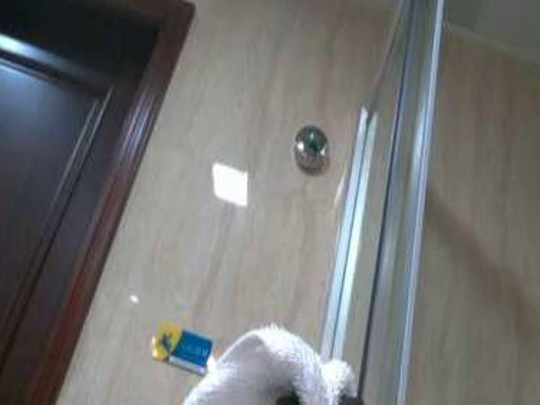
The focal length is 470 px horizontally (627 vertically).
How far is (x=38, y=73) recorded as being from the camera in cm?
136.3

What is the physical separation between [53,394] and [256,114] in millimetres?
681

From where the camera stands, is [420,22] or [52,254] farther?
[52,254]

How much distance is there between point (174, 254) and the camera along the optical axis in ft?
3.497

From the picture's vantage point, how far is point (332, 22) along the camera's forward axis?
139.3cm

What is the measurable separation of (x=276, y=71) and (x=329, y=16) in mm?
232

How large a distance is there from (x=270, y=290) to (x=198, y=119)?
393mm

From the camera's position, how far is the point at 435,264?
3.660 feet

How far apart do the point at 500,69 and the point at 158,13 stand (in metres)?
0.997

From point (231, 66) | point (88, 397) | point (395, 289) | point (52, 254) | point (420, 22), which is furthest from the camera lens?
point (231, 66)

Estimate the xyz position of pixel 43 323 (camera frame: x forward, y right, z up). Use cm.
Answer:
(108.2, -51.9, -21.1)

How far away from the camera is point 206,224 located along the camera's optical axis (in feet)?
3.616

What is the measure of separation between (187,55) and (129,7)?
189 mm

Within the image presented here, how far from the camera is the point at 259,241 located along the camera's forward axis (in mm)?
1094

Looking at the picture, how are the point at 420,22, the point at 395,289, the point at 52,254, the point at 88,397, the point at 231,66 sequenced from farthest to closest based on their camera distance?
the point at 231,66
the point at 52,254
the point at 88,397
the point at 420,22
the point at 395,289

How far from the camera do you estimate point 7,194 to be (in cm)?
121.0

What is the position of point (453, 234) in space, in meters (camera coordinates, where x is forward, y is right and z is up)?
(1.154, 0.463, -0.061)

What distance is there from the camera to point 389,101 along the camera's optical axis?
1021mm

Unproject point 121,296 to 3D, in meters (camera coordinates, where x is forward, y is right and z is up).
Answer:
(1.021, -0.322, -0.155)

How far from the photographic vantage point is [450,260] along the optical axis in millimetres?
1123

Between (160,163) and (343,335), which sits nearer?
(343,335)

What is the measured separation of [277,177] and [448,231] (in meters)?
0.443

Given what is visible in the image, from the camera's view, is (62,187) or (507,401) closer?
(507,401)
